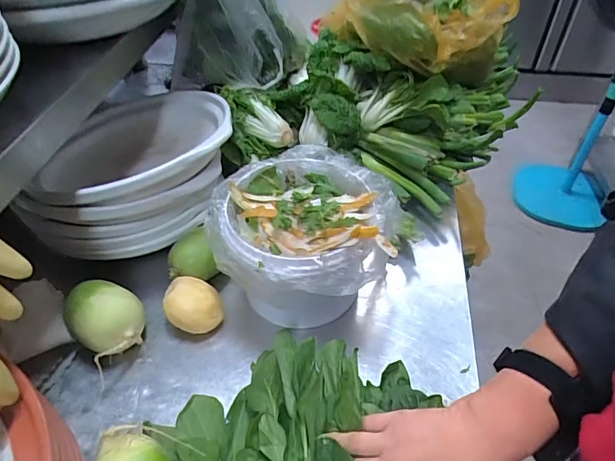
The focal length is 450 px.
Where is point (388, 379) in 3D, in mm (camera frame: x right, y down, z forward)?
(94, 173, 527)

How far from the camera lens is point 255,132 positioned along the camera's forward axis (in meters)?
0.761

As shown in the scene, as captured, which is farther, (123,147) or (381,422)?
(123,147)

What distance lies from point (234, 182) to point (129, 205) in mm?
141

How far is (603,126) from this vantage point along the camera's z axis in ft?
6.976

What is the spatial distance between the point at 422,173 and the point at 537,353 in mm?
463

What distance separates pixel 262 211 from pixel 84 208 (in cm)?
22.7

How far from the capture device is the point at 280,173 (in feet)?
2.175

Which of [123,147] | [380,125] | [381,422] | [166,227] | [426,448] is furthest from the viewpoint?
[380,125]

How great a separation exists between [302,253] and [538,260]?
1666 millimetres

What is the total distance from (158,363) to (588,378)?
0.489 metres

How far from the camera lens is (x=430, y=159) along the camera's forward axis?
792mm

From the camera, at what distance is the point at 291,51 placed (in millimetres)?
861

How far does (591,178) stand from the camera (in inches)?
88.10

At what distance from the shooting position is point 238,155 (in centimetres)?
71.4

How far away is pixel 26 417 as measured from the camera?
41.6cm

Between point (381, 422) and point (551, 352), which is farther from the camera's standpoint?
point (381, 422)

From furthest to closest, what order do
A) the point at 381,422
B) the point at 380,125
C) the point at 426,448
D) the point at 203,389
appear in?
the point at 380,125
the point at 203,389
the point at 381,422
the point at 426,448

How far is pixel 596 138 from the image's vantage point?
2145mm

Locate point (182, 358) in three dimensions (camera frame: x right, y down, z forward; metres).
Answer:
(-0.168, 0.172, 0.610)

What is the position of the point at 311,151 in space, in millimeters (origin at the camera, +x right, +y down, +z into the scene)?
(6, -118, 675)

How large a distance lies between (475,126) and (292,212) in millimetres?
494
